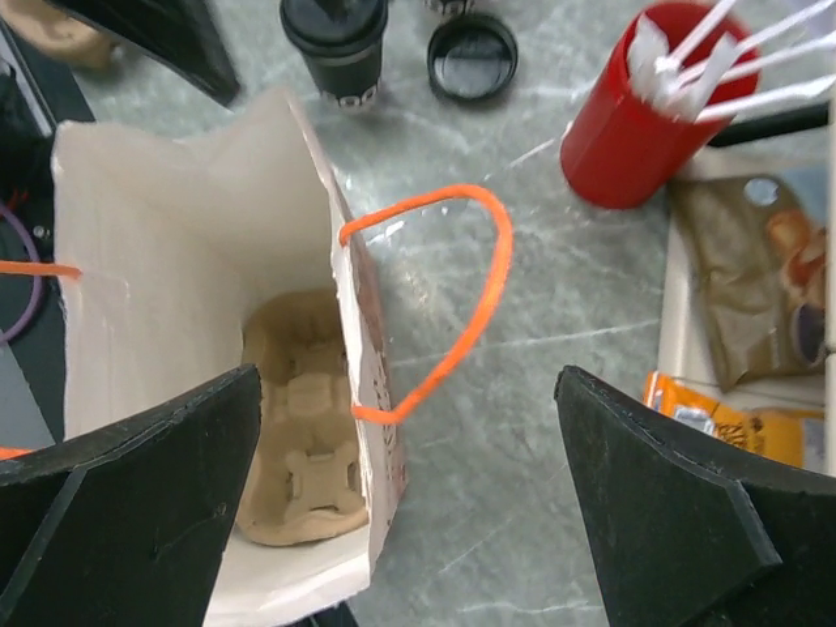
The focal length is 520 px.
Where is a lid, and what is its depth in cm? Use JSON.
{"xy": [472, 55], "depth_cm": 52.9}
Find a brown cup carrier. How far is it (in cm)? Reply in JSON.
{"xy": [59, 35], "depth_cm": 49.7}
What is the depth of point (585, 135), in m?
0.451
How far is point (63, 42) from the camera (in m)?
0.477
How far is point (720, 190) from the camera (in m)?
0.454
